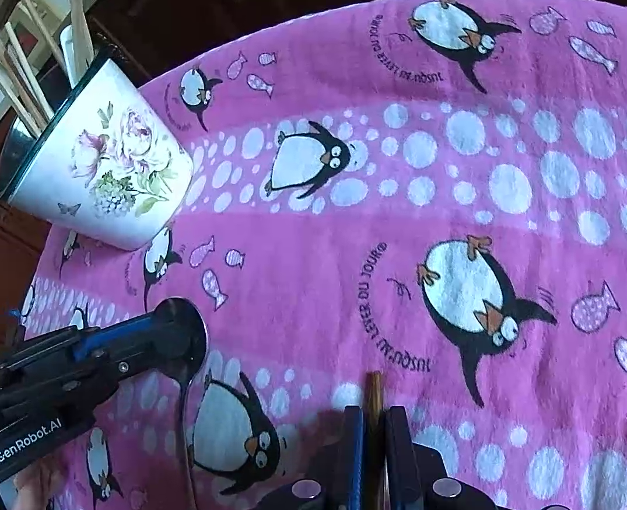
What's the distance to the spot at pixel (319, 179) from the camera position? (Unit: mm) About 180 mm.
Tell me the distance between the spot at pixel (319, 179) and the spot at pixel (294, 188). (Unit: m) About 0.014 m.
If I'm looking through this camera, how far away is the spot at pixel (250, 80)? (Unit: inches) The camera is 8.7 in from the spot at pixel (250, 80).
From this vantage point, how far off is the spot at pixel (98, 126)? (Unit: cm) It's about 17.4 cm away.
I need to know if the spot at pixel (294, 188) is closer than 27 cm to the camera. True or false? true
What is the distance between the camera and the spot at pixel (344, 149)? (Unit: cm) Looks like 18.2 cm.
